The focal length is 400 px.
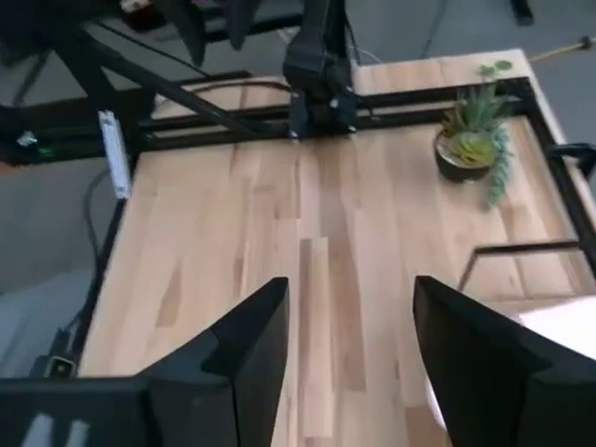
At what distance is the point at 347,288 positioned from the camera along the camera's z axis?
0.580 m

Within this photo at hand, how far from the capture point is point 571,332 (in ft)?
1.382

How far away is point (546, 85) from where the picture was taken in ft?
6.292

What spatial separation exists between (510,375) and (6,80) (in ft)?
11.006

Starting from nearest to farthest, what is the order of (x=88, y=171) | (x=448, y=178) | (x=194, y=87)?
1. (x=448, y=178)
2. (x=194, y=87)
3. (x=88, y=171)

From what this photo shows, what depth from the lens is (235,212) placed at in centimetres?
68.8

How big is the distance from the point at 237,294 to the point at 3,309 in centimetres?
50.0

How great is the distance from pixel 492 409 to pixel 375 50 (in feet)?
8.033

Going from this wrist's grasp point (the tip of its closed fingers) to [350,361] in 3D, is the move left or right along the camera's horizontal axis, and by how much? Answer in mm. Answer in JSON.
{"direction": "right", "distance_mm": 54}

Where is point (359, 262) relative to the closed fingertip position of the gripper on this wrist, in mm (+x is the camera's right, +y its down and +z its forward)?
(77, 40, 491)

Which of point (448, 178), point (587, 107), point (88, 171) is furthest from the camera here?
point (88, 171)

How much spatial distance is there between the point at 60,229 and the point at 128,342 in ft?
5.159

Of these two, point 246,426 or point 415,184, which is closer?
point 246,426

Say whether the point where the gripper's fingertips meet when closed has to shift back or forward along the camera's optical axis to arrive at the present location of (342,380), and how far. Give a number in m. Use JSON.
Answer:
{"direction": "forward", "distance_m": 0.404}

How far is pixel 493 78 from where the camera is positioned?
0.751m

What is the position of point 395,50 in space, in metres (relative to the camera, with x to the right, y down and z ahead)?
(0.552, -0.977, 2.228)

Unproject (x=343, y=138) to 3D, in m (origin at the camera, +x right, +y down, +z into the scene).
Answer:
(0.085, -0.157, 0.740)

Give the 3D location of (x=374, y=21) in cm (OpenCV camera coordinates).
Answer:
(46.7, -122.6, 240.5)

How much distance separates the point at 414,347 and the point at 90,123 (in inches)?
30.06

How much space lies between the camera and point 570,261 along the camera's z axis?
0.543 m

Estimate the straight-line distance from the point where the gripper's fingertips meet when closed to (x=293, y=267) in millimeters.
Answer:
508

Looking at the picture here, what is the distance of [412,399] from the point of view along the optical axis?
486 millimetres

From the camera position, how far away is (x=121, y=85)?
731 mm

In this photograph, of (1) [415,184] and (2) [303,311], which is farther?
(1) [415,184]

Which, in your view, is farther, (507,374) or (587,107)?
(587,107)

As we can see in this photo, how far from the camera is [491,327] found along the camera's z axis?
0.240 ft

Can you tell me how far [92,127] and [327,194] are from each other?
0.519 meters
